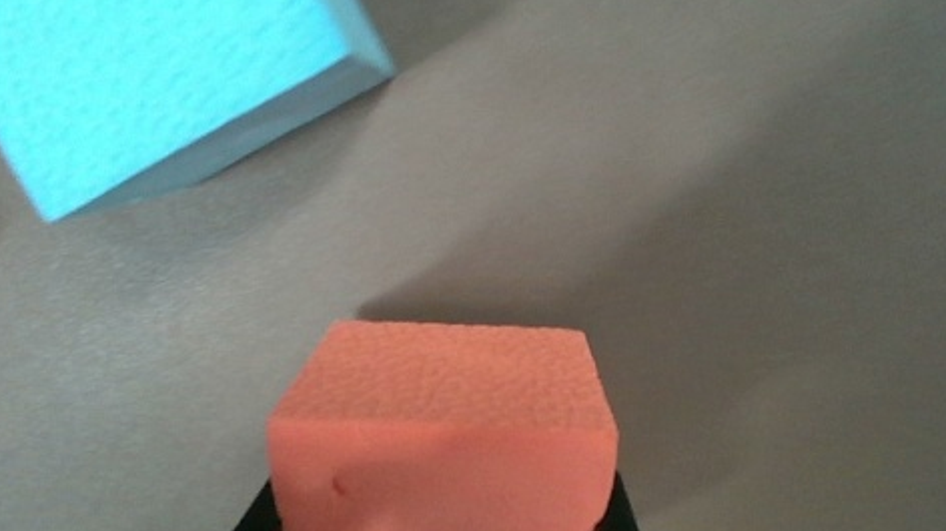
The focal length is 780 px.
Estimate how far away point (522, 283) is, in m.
0.192
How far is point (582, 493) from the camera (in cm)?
13.1
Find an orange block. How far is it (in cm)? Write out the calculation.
Position in the image: (445, 453)
Endpoints: (281, 515), (600, 515)
Apparent size = 600 - 281 = 319 px
True size ≈ 5.4 cm
Depth = focal length * true size / apparent size = 780 * 5.4 / 319 = 13.2 cm
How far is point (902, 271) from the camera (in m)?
0.191
